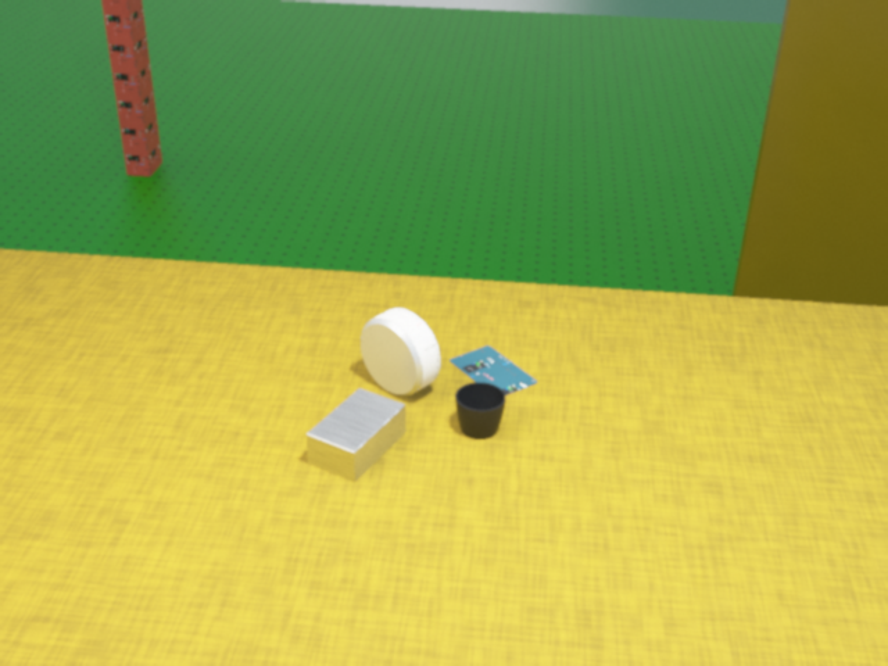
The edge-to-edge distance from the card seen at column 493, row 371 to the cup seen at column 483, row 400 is 3.6 centimetres.
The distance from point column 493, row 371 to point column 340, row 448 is 23.1 centimetres.
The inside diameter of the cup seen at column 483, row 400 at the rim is 4.5 centimetres.
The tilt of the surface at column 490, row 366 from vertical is 90°.
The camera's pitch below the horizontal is 32°.
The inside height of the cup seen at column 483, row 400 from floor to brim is 3.6 centimetres.
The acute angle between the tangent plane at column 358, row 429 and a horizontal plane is 0°.
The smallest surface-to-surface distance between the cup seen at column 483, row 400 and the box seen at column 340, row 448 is 4.8 centimetres.
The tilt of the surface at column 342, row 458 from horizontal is 90°.
